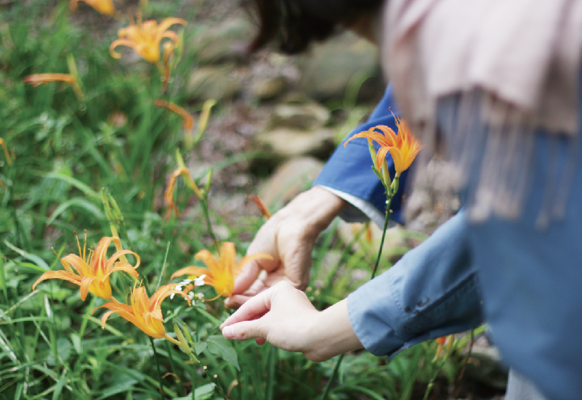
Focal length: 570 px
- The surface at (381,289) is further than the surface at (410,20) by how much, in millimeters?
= 189
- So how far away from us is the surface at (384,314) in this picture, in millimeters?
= 607
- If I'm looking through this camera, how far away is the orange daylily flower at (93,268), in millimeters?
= 631
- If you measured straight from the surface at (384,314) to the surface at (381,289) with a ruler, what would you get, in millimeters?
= 27
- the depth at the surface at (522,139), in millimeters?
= 404
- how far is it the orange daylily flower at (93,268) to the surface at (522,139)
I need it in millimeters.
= 457
